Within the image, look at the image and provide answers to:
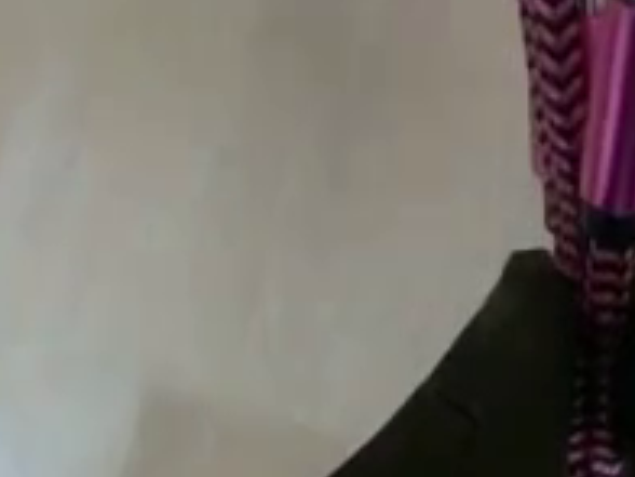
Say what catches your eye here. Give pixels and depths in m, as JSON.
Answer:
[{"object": "metal plug", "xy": [610, 173], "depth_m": 0.087}]

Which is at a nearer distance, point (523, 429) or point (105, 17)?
point (523, 429)

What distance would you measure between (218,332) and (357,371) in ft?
0.063

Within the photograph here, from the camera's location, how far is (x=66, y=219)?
13.9 centimetres

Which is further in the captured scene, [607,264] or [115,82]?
[115,82]

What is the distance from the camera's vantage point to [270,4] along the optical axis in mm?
126

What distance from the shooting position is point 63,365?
14.8cm

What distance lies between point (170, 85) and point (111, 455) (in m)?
0.054

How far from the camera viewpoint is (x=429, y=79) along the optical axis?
0.418 ft

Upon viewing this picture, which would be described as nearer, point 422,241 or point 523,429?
point 523,429

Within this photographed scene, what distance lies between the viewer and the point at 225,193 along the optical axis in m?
0.136

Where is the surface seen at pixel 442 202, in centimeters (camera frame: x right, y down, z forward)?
(1.6, -0.5, 13.4)

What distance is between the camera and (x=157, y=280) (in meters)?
0.142

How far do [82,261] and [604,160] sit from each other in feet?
0.255

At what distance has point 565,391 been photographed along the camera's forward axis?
75 millimetres

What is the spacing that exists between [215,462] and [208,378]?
0.013 metres

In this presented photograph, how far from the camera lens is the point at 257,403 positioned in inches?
5.81

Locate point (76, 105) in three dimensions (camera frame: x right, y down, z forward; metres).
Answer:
(-0.029, -0.017, 0.133)
